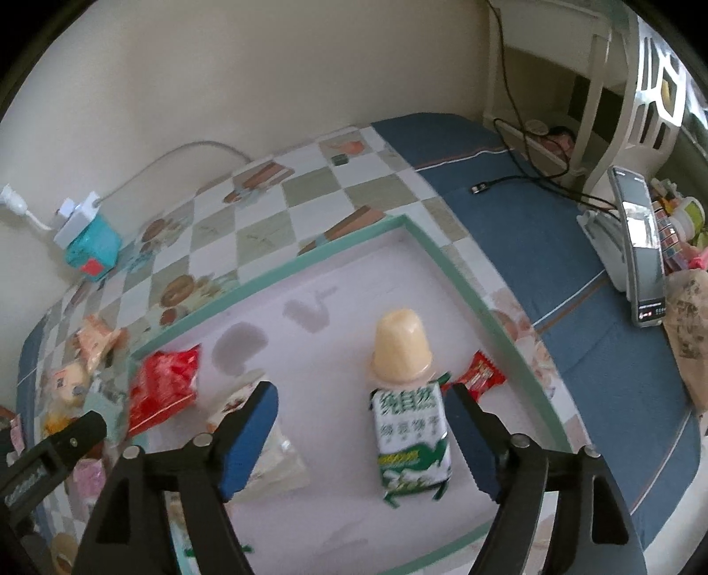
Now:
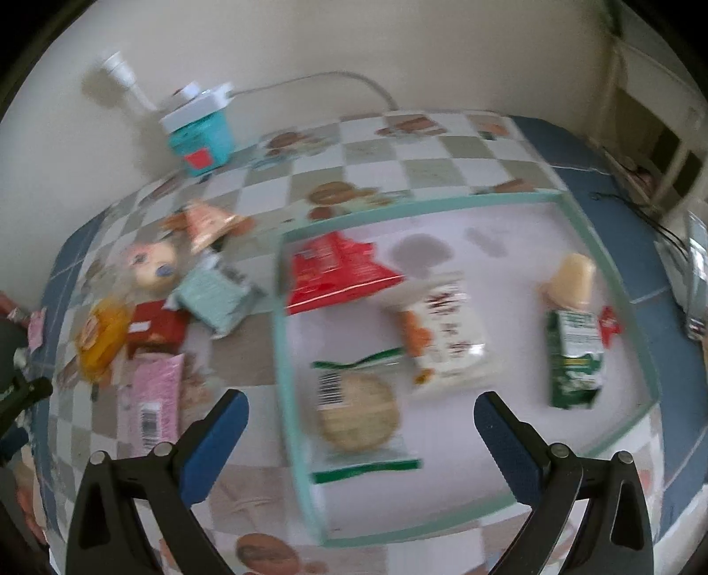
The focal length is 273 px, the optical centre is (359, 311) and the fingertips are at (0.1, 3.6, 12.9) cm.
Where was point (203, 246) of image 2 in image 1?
[94, 367]
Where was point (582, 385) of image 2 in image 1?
[410, 486]
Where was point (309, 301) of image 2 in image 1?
[138, 426]
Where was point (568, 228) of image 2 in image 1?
[423, 254]
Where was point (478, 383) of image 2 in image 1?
[288, 484]
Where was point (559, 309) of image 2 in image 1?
[377, 392]
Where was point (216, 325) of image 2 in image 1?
[109, 438]
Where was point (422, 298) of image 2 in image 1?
[222, 407]
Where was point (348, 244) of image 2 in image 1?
[159, 367]
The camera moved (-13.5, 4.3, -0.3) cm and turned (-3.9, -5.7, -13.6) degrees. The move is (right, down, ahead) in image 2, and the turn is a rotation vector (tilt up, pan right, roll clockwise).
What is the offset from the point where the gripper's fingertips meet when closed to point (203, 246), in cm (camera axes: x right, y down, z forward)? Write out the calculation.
Match in image 1: (94, 367)
Lens distortion: too large to triangulate
Estimated depth ~ 22.8 cm
Right of the camera ~ -15.1 cm
Down from the camera ~ -6.4 cm
From the fingertips = (right, down, depth) - fingertips = (-15.1, -6.4, 22.8) - (0.1, 3.6, 12.9) = (-15.2, -10.0, 9.9) cm
If I closed now, would that point be between the fingertips? no
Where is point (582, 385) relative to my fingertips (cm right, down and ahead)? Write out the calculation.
Match in image 1: (410, 486)
Lens distortion: too large to triangulate
Estimated depth ~ 13.5 cm
Right of the camera ~ 15.4 cm
Down from the camera ~ 5.1 cm
From the fingertips = (right, down, depth) - fingertips = (15.4, 5.1, 13.5) - (0.1, 3.6, 12.9) = (15.3, 1.5, 0.6) cm
If I closed now, would that point be between the fingertips? no
